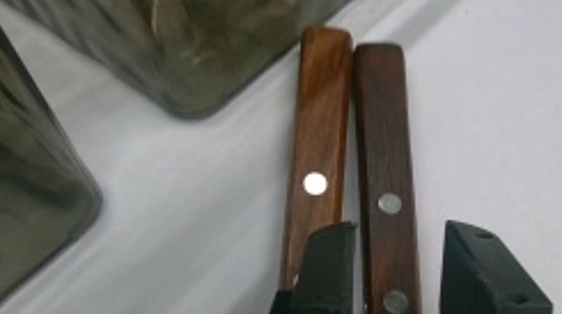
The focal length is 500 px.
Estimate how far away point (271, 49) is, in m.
0.154
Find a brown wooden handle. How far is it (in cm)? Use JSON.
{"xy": [391, 292], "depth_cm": 11.8}
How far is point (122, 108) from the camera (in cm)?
15.0
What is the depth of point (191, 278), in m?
0.126
